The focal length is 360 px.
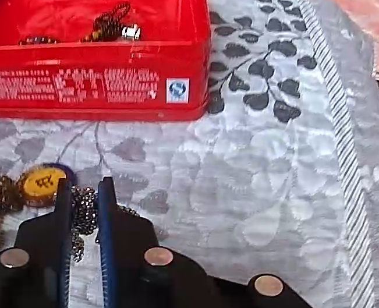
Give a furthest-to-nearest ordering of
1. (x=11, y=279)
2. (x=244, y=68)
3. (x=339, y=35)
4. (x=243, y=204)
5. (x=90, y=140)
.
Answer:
1. (x=339, y=35)
2. (x=244, y=68)
3. (x=90, y=140)
4. (x=243, y=204)
5. (x=11, y=279)

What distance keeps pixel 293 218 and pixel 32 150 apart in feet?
0.594

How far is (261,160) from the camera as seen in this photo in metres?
0.241

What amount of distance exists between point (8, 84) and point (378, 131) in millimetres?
284

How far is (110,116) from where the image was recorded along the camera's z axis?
25.2 cm

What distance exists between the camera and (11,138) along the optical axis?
9.46 inches

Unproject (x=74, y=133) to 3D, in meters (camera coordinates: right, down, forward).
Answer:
(-0.082, -0.014, 0.248)

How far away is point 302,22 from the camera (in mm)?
350

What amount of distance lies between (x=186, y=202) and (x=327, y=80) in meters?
0.169

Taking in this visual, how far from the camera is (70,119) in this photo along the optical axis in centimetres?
25.2

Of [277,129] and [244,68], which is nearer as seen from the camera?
[277,129]

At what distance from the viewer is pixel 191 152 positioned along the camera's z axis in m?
0.243

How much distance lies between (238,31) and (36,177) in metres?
0.233

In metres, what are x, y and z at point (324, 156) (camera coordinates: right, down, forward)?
(0.097, 0.005, 0.244)

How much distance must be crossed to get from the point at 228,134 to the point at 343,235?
0.108 m

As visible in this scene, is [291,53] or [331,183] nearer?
[331,183]

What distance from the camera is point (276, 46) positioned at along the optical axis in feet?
1.050

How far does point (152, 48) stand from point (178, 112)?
5.6cm

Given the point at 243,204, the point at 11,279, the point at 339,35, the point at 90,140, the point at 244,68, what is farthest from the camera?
the point at 339,35

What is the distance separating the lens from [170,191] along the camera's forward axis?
0.223 meters

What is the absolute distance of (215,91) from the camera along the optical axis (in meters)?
0.281

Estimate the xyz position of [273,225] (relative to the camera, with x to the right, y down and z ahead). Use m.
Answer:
(0.052, 0.043, 0.211)
